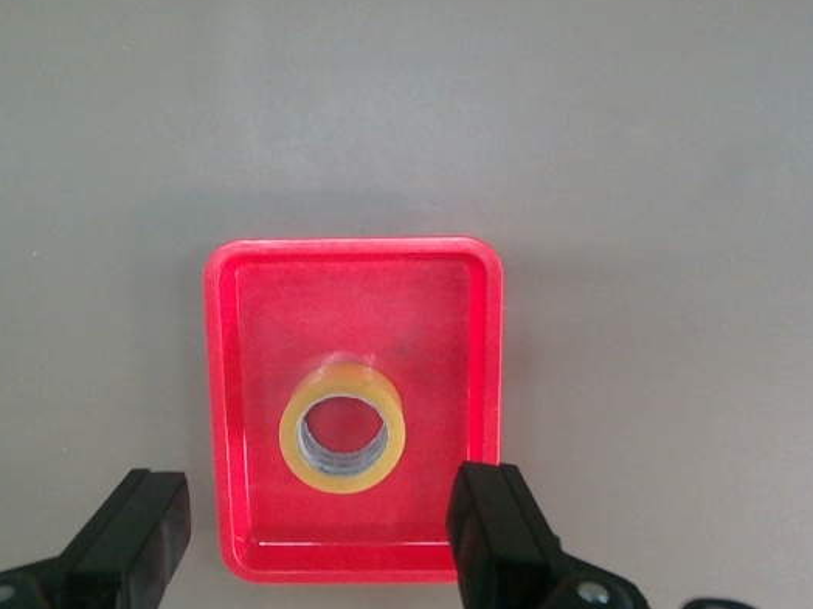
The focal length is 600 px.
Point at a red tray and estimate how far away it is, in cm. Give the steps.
Pixel: (408, 309)
Edge pixels: (353, 239), (353, 580)
Apparent size = 580 - 239 = 341 px
Real size ≈ 33.0 cm
Distance = focal length * real size / apparent size = 600 * 33.0 / 341 = 58.1 cm
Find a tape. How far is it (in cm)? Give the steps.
Pixel: (329, 471)
Edge pixels: (342, 363), (342, 493)
Apparent size = 493 - 363 = 130 px
Real size ≈ 11.8 cm
Distance = focal length * real size / apparent size = 600 * 11.8 / 130 = 54.5 cm
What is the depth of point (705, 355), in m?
0.561
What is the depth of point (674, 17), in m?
0.516
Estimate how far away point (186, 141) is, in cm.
54.3
